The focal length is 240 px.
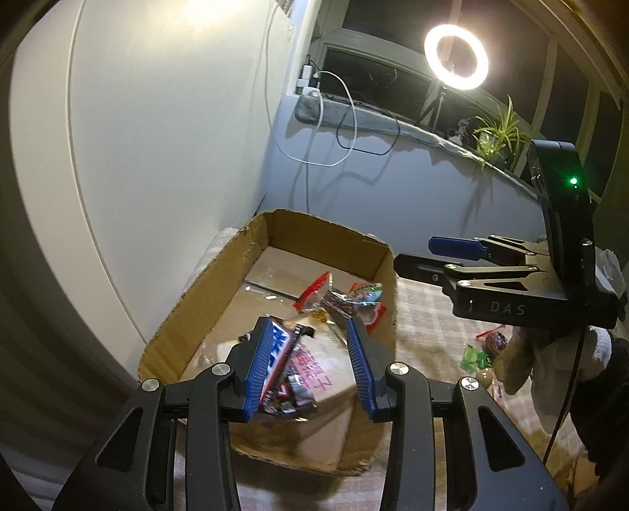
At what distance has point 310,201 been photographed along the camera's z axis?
75.6 centimetres

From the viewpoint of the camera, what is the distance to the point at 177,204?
0.710 ft

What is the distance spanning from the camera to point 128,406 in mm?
50

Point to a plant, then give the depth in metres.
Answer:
(497,132), 0.553 metres

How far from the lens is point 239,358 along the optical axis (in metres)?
0.086

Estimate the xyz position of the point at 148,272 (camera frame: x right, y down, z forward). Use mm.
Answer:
(-146, 11, 184)

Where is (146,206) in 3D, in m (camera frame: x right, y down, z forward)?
(-0.133, -0.044, 0.161)

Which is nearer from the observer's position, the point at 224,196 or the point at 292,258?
the point at 292,258

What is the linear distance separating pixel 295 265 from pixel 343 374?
0.545 feet

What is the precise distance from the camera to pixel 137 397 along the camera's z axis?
2.19 inches

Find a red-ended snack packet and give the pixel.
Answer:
[334, 301]

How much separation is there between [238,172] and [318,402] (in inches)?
15.13

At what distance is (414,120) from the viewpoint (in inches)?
46.66

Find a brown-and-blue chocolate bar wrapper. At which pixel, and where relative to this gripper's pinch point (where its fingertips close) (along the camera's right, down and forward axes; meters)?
[283, 354], offset (-0.016, 0.023, 0.011)

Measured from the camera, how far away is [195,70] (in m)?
0.152

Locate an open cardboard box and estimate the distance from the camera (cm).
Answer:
(385, 260), 29.2 cm

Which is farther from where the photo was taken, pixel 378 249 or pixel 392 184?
pixel 392 184

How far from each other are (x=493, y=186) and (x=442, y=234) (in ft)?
0.905

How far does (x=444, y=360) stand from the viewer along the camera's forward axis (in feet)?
0.808

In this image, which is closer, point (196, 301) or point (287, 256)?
point (196, 301)

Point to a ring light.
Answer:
[456,57]

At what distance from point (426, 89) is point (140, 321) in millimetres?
1620
